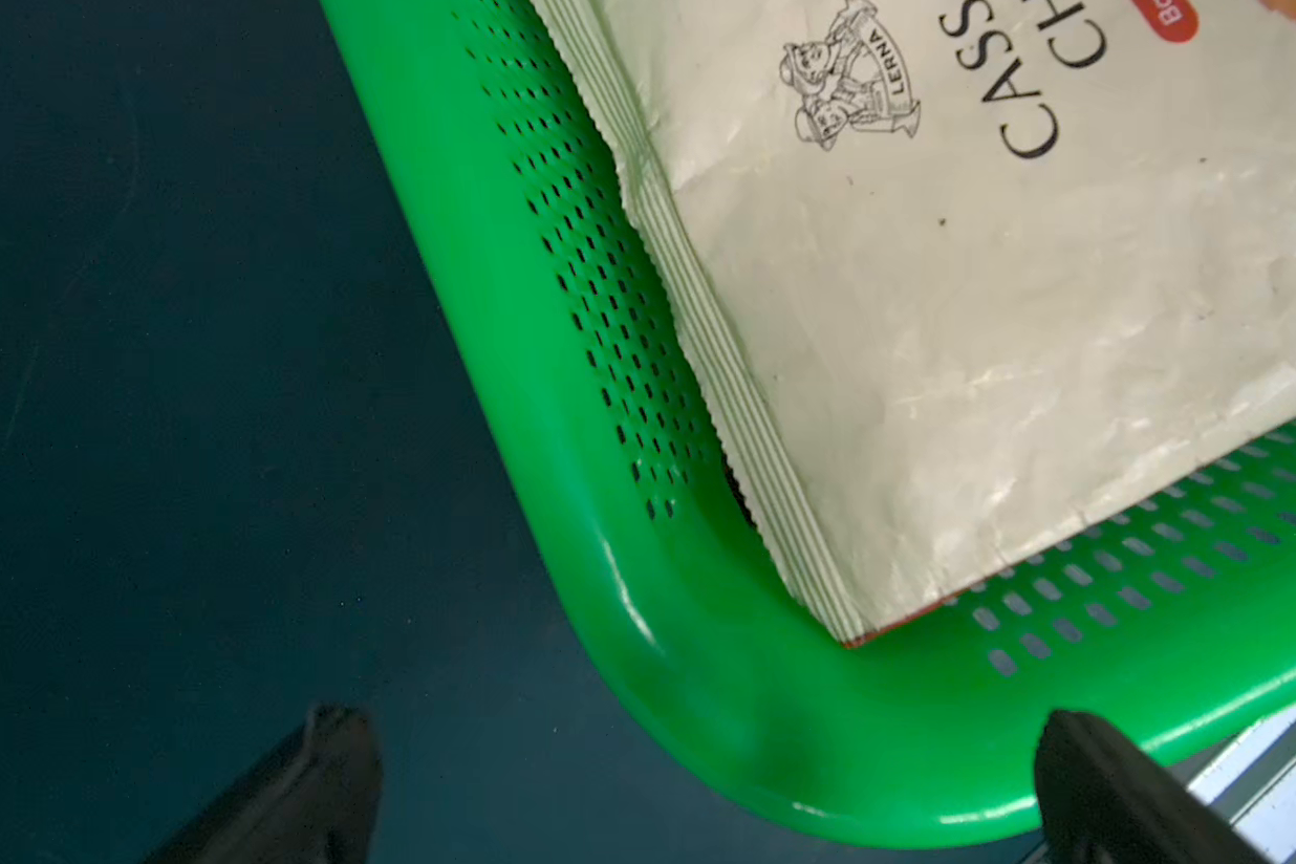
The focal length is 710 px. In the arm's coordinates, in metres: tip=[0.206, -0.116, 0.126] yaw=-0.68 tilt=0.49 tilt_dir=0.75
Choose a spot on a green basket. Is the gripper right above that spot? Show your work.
Green basket: pixel (693, 758)
Going straight down, the gripper lands at: (700, 679)
Error right in the picture ~ -0.001 m
Error up in the picture ~ -0.011 m
Picture right, in the arm's axes = (cos(yaw), sin(yaw)) = (cos(-0.68), sin(-0.68)) = (0.778, -0.629)
Picture up, in the arm's axes = (-sin(yaw), cos(yaw)) = (0.629, 0.778)
Move = error right * picture right + error up * picture up = -0.001 * (0.778, -0.629) + (-0.011) * (0.629, 0.778) = (-0.008, -0.008) m
Goal = tip + move = (0.206, -0.116) + (-0.008, -0.008) = (0.198, -0.124) m
Length of the move = sqrt((-0.008)**2 + (-0.008)**2) = 0.011 m
Lined up (within 0.02 m)? 0.011 < 0.02, so yes
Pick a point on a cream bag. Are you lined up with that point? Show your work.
Cream bag: pixel (910, 266)
Going straight down, the gripper lands at: (700, 679)
Error right in the picture ~ 0.044 m
Error up in the picture ~ 0.068 m
Picture right, in the arm's axes = (cos(yaw), sin(yaw)) = (cos(-0.68), sin(-0.68)) = (0.778, -0.629)
Picture up, in the arm's axes = (-sin(yaw), cos(yaw)) = (0.629, 0.778)
Move = error right * picture right + error up * picture up = 0.044 * (0.778, -0.629) + 0.068 * (0.629, 0.778) = (0.077, 0.025) m
Goal = tip + move = (0.206, -0.116) + (0.077, 0.025) = (0.283, -0.091) m
Length of the move = sqrt(0.077**2 + 0.025**2) = 0.081 m
Lined up (within 0.02 m)? 0.081 >= 0.02, so no
